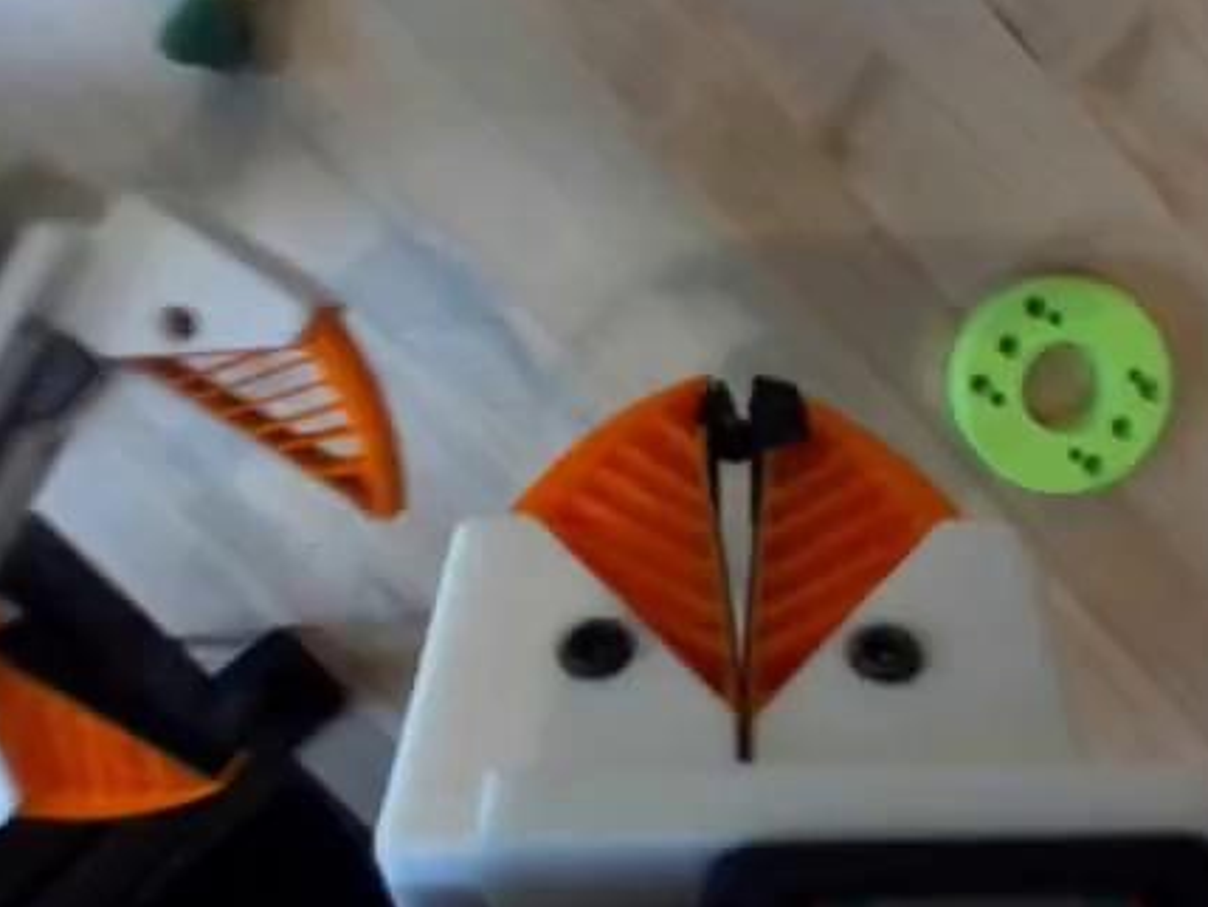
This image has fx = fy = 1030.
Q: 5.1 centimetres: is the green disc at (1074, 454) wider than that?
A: yes
